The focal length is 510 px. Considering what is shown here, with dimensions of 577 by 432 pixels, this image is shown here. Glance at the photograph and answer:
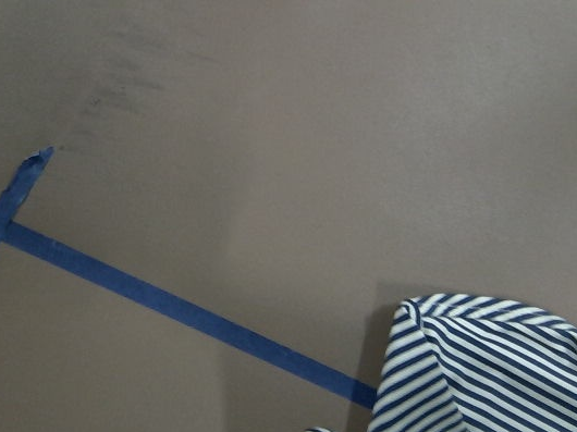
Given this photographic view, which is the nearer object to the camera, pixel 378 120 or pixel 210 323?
pixel 210 323

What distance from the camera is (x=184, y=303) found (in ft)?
0.768

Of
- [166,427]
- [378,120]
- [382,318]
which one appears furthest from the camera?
[378,120]

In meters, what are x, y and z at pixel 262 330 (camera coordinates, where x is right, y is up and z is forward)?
(-0.012, -0.054, 0.241)

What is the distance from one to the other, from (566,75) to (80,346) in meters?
0.316

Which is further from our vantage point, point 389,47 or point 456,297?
point 389,47

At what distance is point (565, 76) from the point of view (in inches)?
12.53

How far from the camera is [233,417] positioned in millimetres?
230

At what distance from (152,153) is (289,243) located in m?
0.080

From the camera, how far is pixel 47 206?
0.226 m

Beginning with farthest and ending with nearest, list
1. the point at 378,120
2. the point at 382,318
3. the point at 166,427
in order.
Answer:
the point at 378,120 → the point at 382,318 → the point at 166,427

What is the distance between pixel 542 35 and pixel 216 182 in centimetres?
22.8

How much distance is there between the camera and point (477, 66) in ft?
0.992

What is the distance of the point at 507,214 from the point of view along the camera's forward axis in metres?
0.287

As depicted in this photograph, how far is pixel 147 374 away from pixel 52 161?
0.107m

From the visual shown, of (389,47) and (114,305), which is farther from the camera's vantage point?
(389,47)

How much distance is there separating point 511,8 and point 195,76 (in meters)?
0.204

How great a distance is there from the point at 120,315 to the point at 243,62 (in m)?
0.141

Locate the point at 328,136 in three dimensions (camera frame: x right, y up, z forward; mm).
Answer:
(21, 42, 269)

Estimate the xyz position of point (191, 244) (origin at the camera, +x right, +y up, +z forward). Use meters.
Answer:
(-0.046, -0.014, 0.240)

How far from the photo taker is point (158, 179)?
0.792ft

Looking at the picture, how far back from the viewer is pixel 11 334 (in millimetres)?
213

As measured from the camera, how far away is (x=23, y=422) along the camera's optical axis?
208mm
